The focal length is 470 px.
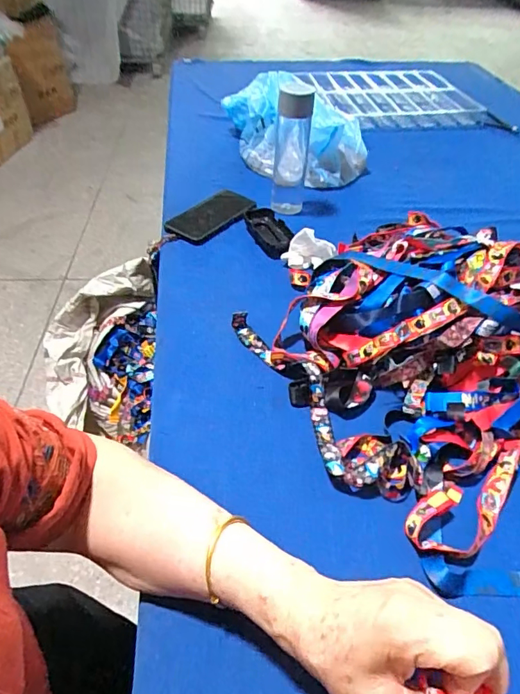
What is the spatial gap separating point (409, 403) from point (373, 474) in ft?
0.385

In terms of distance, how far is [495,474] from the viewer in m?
0.477

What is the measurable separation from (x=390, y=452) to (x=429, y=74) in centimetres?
151.5

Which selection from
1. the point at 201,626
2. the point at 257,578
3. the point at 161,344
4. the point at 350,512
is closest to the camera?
the point at 257,578

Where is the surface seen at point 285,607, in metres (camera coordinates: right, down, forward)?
(0.017, 0.176, 0.318)

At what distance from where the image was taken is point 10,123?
7.507 feet

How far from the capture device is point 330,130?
858 millimetres

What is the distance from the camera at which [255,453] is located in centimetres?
49.4

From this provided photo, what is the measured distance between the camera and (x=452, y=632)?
0.897ft

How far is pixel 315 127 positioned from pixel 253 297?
0.386 meters

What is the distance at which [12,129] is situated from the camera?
230.1cm

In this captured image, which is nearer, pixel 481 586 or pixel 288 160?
pixel 481 586

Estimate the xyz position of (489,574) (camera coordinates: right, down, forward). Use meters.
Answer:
(0.199, 0.197, 0.413)

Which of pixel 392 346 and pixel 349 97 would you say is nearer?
pixel 392 346

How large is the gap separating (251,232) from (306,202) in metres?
0.154

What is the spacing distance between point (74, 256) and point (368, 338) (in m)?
1.681

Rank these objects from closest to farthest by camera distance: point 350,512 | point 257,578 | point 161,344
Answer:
point 257,578 → point 350,512 → point 161,344

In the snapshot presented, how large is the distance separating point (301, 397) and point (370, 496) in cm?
13.2

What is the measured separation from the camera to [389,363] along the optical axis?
53.5 centimetres

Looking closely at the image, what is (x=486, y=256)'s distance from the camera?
0.568m

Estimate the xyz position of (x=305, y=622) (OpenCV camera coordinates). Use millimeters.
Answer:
(29, 179, 307)

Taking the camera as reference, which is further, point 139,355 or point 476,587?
point 139,355

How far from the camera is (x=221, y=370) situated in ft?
1.885
